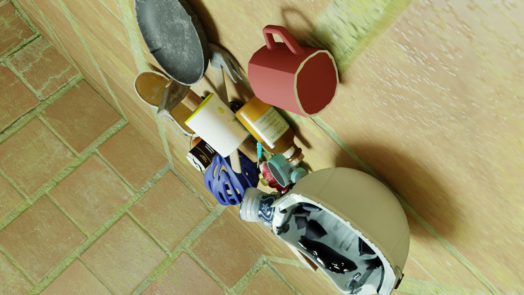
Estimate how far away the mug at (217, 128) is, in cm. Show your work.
Opposite edges: (197, 106), (239, 145)
Physical size ≈ 11.5 cm
Size in pixels = √((239 − 197)² + (145 − 106)²) = 57 px
Focal length ≈ 380 px
Distance from the camera = focal length × physical size / size in pixels = 380 × 11.5 / 57 = 76.7 cm
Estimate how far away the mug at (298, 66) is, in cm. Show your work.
Opposite edges: (252, 55), (336, 92)
Physical size ≈ 12.4 cm
Size in pixels = √((336 − 252)² + (92 − 55)²) = 92 px
Distance from the camera = focal length × physical size / size in pixels = 380 × 12.4 / 92 = 51.2 cm
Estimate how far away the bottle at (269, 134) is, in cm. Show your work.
Opposite edges: (246, 102), (300, 161)
Physical size ≈ 15.8 cm
Size in pixels = √((300 − 246)² + (161 − 102)²) = 80 px
Distance from the camera = focal length × physical size / size in pixels = 380 × 15.8 / 80 = 75.0 cm
